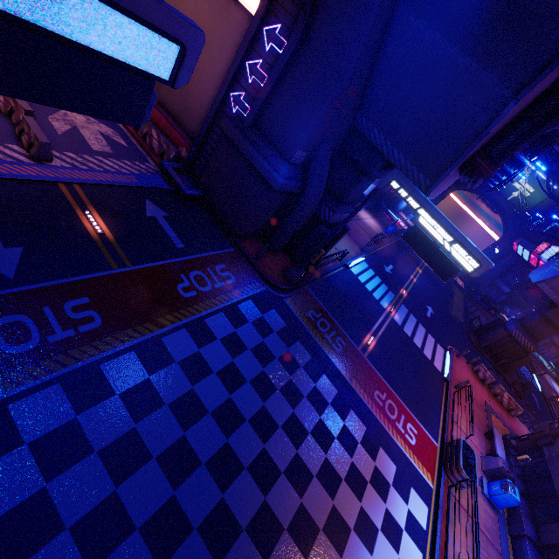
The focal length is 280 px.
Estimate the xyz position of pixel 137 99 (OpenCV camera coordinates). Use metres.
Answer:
(-2.14, -2.71, 4.21)

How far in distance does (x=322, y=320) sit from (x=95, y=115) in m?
12.9

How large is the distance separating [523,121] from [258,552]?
15.7 metres

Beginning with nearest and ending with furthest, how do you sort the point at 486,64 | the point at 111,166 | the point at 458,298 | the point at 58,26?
the point at 58,26 → the point at 486,64 → the point at 111,166 → the point at 458,298

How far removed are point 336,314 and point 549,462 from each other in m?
13.1

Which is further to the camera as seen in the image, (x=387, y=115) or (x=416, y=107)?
(x=387, y=115)

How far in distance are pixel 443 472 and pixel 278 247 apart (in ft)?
43.9

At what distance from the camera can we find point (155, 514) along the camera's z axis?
20.3 feet

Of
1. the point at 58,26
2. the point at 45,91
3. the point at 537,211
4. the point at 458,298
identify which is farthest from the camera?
the point at 537,211

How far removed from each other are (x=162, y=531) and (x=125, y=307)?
5.82 m

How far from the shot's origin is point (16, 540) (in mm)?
4895

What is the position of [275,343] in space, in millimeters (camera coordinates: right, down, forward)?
(-165, 2701, 11758)

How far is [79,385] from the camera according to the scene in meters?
6.82

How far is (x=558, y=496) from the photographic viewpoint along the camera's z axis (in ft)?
41.9

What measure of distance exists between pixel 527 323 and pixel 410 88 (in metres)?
28.8

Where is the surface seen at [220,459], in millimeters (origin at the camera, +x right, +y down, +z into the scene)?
(-1618, 4951, 7672)

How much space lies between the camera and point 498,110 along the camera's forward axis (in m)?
8.53

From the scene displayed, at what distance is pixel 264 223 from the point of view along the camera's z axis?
1520 cm

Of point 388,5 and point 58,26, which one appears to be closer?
point 58,26

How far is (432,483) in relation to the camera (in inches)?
479

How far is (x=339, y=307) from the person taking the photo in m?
16.9

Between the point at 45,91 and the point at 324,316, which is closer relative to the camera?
the point at 45,91

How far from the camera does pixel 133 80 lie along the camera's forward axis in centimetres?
397
